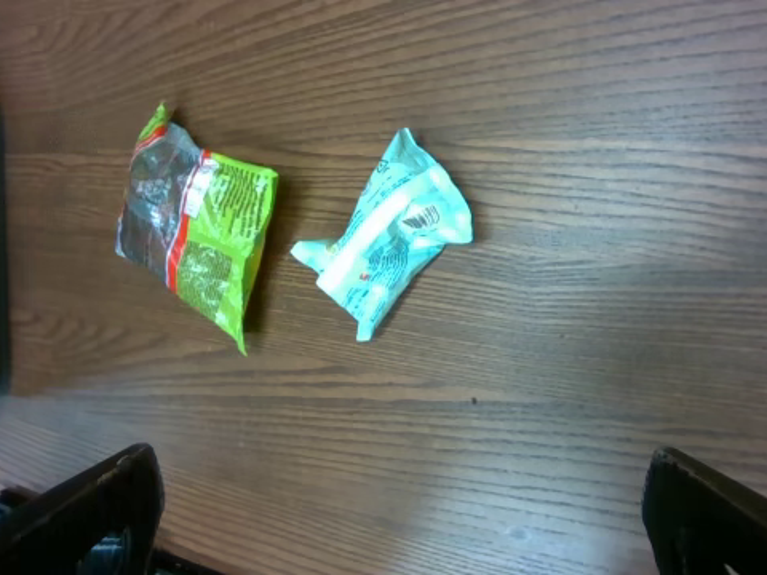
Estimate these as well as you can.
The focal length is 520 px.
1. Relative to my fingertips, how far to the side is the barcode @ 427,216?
Right by 0.016 meters
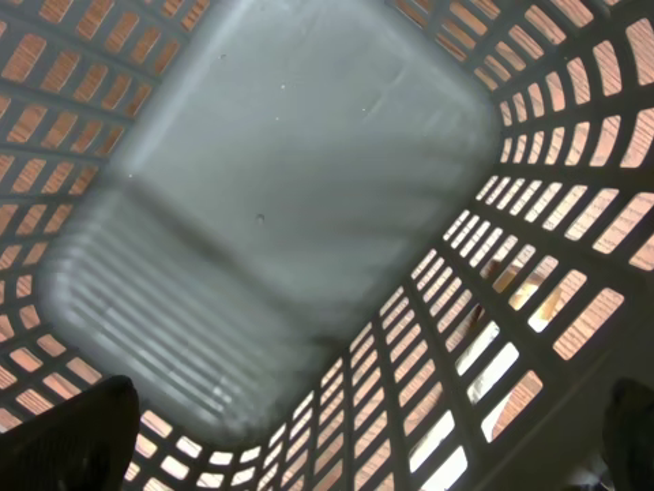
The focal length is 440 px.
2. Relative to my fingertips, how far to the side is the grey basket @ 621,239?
Right by 0.091 meters
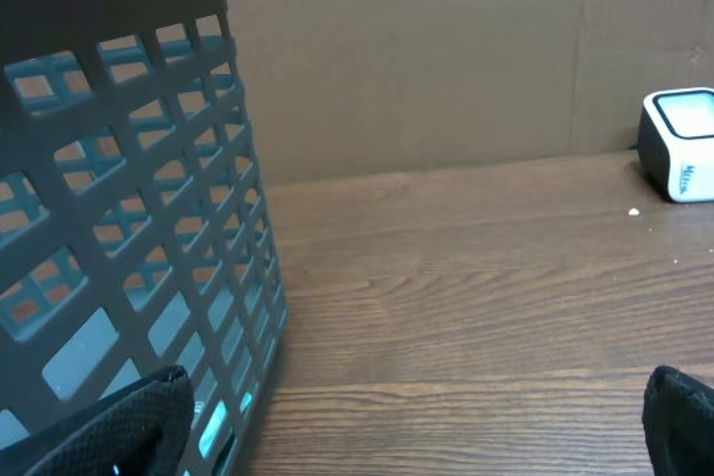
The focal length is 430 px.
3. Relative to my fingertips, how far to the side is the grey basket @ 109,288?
Left by 0.093 meters
